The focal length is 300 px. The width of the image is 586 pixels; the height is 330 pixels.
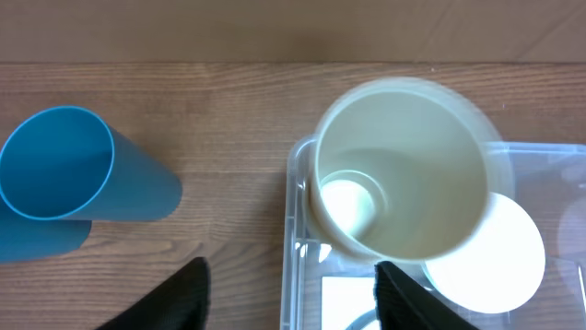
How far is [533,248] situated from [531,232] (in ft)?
0.051

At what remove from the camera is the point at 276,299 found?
0.358 m

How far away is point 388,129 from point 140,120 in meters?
0.355

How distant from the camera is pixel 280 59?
426 millimetres

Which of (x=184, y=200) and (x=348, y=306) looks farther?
(x=184, y=200)

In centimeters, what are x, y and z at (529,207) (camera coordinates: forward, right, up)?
(34.8, 28.0, -5.1)

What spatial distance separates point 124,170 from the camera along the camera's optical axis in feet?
0.814

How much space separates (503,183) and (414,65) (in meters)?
0.204

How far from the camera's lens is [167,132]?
0.416m

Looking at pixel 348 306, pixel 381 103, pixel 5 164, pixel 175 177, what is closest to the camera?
pixel 381 103

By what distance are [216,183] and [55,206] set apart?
0.174m

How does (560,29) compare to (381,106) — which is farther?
(560,29)

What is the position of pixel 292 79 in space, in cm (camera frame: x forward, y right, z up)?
(43.0, -0.1, 12.2)

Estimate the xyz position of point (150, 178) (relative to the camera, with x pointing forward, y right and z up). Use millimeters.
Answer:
(301, -143, -13)

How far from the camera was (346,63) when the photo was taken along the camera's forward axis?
43.2 centimetres

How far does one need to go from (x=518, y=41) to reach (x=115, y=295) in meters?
0.596

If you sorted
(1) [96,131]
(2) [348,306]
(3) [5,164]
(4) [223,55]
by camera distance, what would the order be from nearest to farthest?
(3) [5,164] → (1) [96,131] → (2) [348,306] → (4) [223,55]

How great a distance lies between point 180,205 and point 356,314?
256 millimetres

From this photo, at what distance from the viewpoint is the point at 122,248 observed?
378mm

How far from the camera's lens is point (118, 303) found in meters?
0.361

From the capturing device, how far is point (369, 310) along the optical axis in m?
0.347

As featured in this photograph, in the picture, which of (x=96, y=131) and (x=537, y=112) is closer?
(x=96, y=131)

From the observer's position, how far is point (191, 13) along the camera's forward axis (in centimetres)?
34.2
